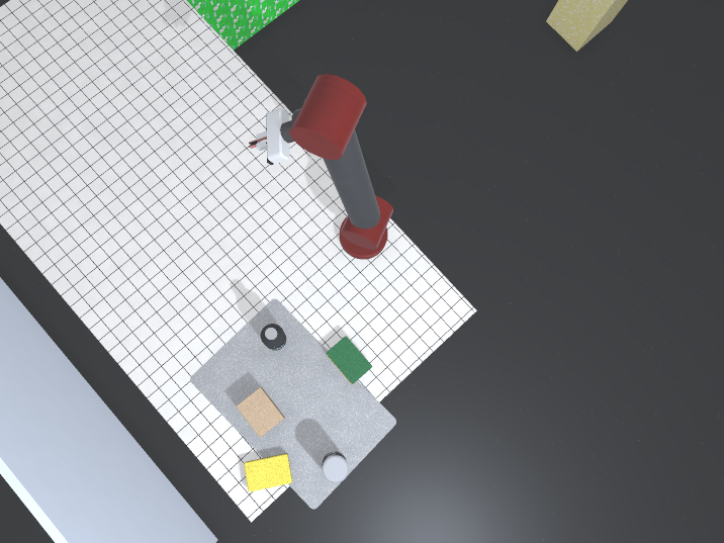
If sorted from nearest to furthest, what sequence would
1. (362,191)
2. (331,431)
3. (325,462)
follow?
(362,191) < (325,462) < (331,431)

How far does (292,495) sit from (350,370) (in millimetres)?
832

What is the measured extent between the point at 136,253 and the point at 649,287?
195.1 centimetres

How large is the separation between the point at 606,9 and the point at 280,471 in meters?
2.088

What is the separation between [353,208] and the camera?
1.407 metres

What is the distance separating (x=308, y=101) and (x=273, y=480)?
97.2 centimetres

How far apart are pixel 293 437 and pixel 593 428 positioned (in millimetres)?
1294

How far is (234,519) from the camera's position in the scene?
2161 millimetres

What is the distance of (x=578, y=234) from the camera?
2477mm

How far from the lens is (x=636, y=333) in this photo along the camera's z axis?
2.407m

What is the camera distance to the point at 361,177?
1.283 meters

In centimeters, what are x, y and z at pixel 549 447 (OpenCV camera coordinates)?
(71.0, 66.6, 229.1)

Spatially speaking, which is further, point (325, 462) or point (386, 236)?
point (386, 236)

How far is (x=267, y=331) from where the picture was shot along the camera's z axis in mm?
1506

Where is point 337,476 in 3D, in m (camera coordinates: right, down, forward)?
(-0.061, 0.501, 1.471)

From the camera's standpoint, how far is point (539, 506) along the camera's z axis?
7.361 ft

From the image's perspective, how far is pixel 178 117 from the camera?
1766 mm

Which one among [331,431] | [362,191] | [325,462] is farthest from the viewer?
[331,431]

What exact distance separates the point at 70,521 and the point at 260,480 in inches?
17.40

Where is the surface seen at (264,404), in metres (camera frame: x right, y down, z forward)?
(-0.253, 0.346, 1.561)

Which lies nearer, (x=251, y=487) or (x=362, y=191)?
(x=362, y=191)

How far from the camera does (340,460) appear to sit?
4.855 feet
